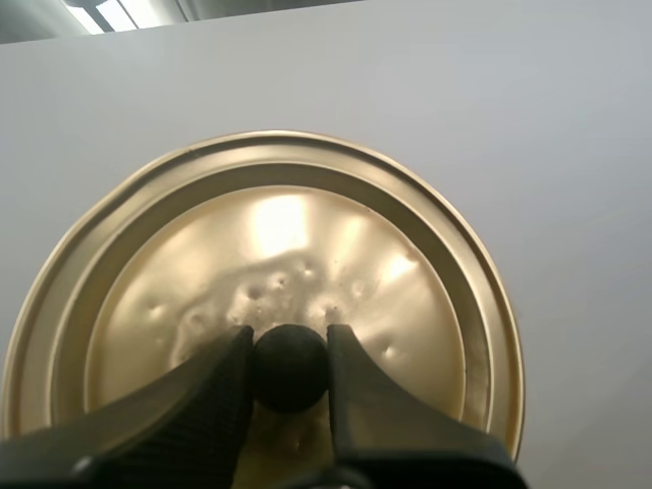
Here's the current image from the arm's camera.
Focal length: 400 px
I'd like the distance from the camera to the spot at (539, 337). Give it in inches. Return JSON.
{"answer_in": 16.5}
I'd like the distance from the camera to the spot at (596, 42). Give it in inches. Return JSON.
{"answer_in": 17.0}
I'd like the distance from the camera to the spot at (589, 16). Give it in inches. Return JSON.
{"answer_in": 17.1}
